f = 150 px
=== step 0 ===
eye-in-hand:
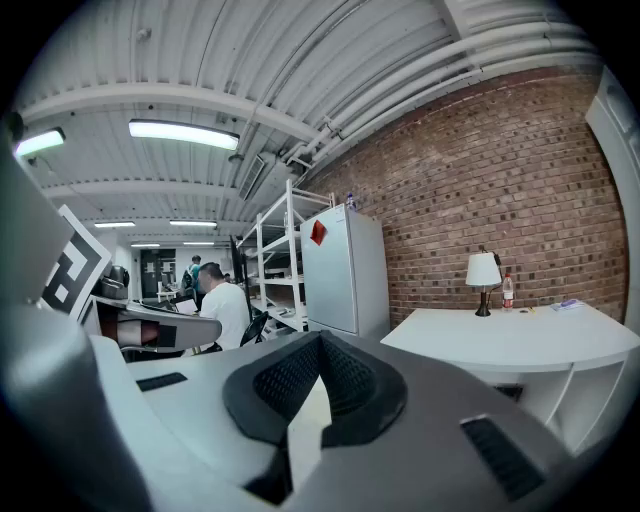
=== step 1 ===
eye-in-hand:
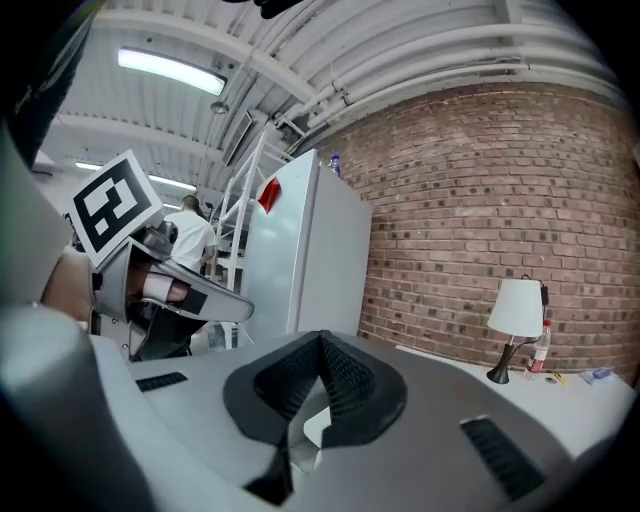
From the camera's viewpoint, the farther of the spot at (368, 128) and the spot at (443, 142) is the spot at (368, 128).
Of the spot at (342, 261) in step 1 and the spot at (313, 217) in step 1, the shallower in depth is the spot at (313, 217) in step 1.
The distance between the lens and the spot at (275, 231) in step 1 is fifty-nine centimetres.
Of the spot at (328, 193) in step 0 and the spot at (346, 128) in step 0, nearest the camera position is the spot at (346, 128) in step 0.
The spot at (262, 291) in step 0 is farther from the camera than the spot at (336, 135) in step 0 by fifty-two centimetres.
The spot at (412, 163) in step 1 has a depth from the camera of seventy-nine centimetres.
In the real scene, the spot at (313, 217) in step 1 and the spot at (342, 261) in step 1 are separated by twenty-five centimetres, point to point.
